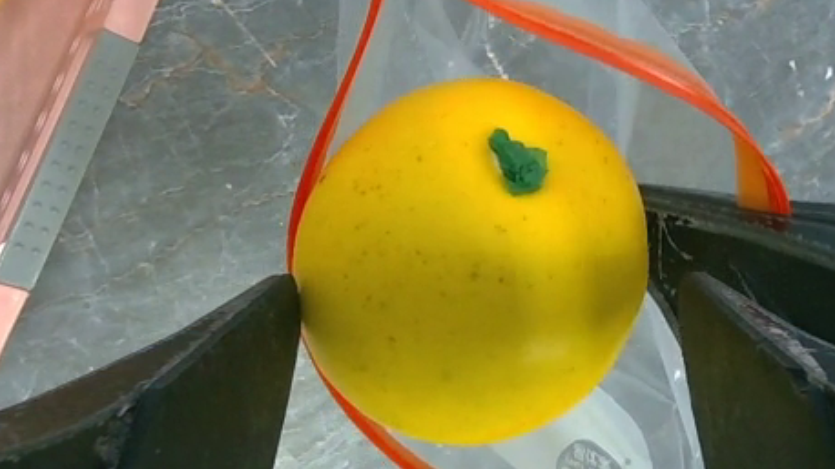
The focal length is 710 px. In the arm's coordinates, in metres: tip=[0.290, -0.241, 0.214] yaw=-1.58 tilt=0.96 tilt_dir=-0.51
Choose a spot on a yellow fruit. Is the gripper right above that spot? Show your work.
Yellow fruit: pixel (469, 307)
Spot straight below the gripper: (486, 289)
Error right in the picture ≈ -0.013 m
Error up in the picture ≈ 0.001 m
Picture right, in the arm's axes = (cos(yaw), sin(yaw)) = (cos(-1.58), sin(-1.58)) = (-0.009, -1.000)
Picture up, in the arm's axes = (-sin(yaw), cos(yaw)) = (1.000, -0.009)
Move = error right × picture right + error up × picture up = -0.013 × (-0.009, -1.000) + 0.001 × (1.000, -0.009) = (0.001, 0.013) m
Goal = tip + move = (0.290, -0.241) + (0.001, 0.013) = (0.291, -0.228) m
Distance to move = √(0.001² + 0.013²) = 0.013 m
Lined up (within 0.02 m)? 0.013 < 0.02, so yes
